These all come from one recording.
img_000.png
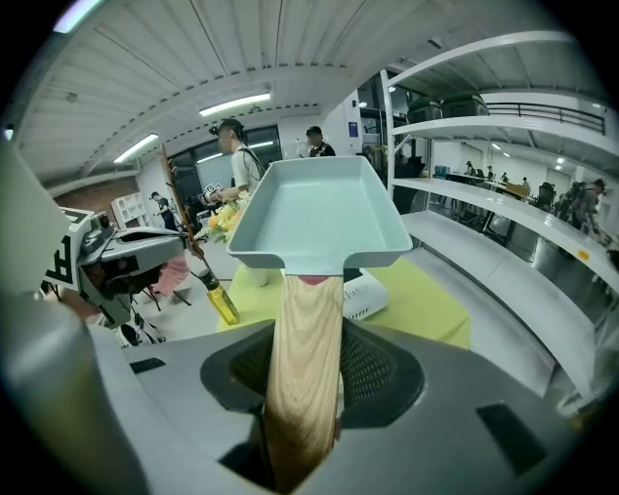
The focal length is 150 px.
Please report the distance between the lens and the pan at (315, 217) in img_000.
17.3 cm
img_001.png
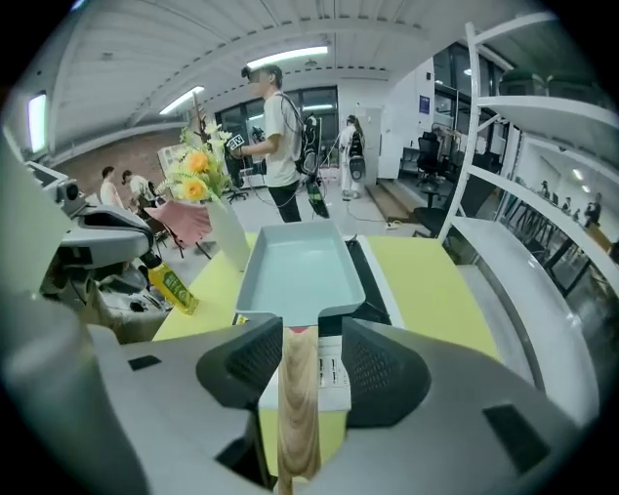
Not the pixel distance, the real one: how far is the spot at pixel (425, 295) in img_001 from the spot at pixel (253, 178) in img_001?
478.1 cm
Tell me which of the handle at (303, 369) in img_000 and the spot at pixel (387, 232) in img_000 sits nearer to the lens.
the handle at (303, 369) in img_000
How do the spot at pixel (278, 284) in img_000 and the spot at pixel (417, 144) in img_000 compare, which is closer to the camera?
the spot at pixel (278, 284) in img_000
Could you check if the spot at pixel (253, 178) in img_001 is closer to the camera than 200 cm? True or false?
false
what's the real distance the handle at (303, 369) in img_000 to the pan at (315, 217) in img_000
14.8 cm
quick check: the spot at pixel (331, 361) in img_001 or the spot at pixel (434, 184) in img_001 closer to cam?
the spot at pixel (331, 361) in img_001
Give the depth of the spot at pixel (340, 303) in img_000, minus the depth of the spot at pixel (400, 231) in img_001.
-167.8 cm
